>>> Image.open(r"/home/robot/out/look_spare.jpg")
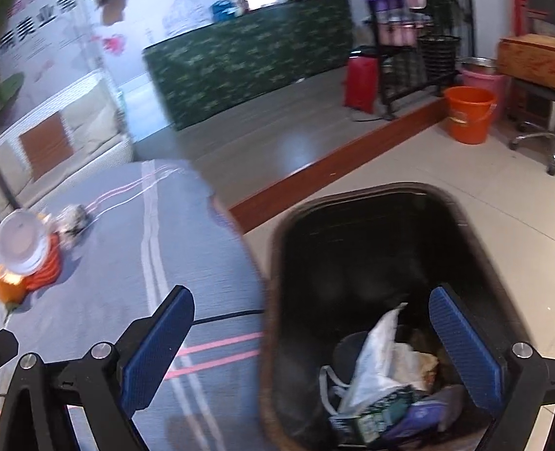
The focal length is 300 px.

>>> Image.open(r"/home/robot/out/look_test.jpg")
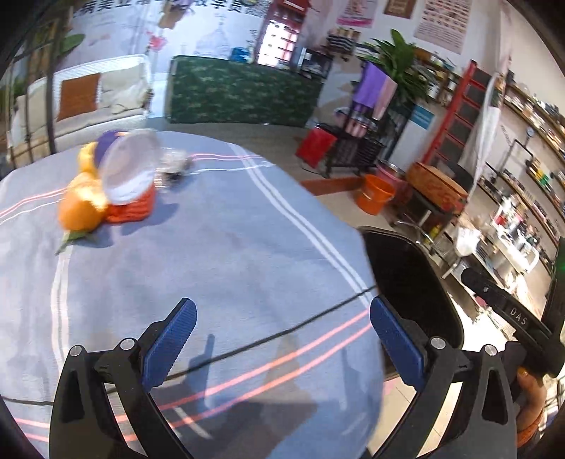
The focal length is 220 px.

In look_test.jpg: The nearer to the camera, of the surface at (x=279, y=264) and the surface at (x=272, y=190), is the surface at (x=279, y=264).
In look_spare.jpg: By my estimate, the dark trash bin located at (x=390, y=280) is 418 mm from the camera.
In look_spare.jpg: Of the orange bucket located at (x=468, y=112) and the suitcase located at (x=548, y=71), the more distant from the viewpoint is the orange bucket.
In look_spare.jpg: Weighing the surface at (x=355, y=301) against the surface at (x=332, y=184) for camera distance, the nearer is the surface at (x=355, y=301).
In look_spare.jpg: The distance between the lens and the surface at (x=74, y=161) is 1381 mm.
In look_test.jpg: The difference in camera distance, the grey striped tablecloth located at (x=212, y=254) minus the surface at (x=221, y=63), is -1349 mm.
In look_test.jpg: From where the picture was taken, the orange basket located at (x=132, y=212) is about 204 mm away.
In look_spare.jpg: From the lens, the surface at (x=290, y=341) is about 275 mm away.
